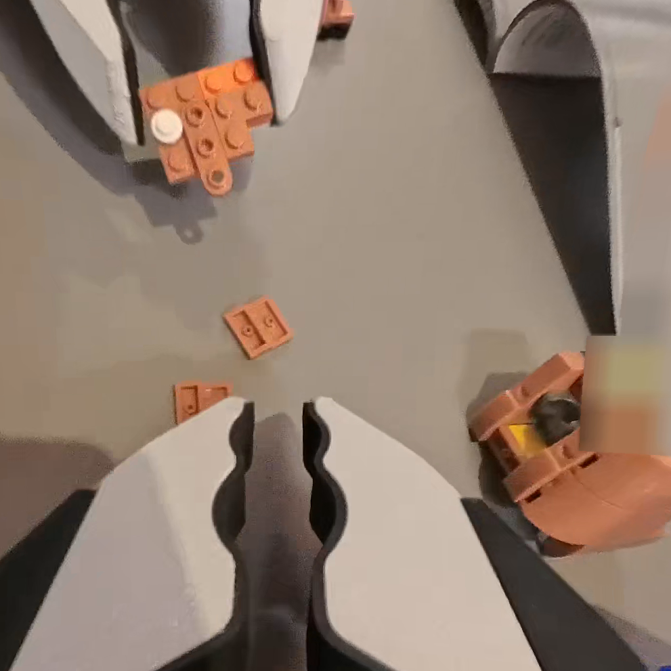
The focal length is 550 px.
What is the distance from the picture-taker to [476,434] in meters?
0.18

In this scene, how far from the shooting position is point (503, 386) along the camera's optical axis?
0.20 m

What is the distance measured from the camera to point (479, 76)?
0.27 meters

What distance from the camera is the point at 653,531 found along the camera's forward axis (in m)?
0.16

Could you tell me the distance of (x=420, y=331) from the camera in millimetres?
199

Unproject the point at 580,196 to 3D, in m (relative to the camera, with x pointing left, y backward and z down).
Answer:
(-0.103, -0.263, -0.054)

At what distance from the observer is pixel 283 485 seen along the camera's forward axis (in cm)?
15.4

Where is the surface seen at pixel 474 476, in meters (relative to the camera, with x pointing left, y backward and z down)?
(-0.045, -0.179, 0.049)

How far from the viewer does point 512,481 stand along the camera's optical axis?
166 millimetres

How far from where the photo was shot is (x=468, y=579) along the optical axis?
77 millimetres

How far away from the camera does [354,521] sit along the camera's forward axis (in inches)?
3.40
